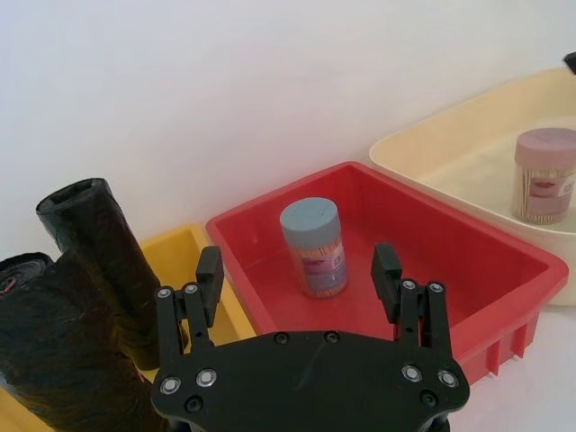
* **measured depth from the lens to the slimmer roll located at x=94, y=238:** 23.5 centimetres.
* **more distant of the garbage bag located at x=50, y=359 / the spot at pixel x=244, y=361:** The garbage bag located at x=50, y=359.
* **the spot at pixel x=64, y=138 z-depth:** 30.6 centimetres.
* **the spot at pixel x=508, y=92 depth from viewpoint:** 48.7 centimetres.
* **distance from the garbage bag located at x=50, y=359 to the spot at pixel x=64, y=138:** 21.6 centimetres.
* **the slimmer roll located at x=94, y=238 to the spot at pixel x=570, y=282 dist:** 33.5 centimetres.
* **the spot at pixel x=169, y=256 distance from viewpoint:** 36.0 centimetres.
